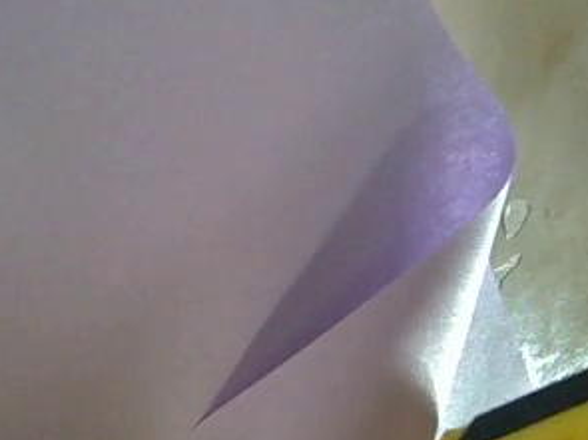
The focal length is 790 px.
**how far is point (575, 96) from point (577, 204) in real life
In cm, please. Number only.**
2.1

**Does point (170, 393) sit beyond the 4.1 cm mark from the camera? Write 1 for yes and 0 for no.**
1

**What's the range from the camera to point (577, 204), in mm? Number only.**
166

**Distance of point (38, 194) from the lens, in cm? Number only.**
7.4

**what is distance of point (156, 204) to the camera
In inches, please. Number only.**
3.4

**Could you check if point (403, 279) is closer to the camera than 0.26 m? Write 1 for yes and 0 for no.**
1

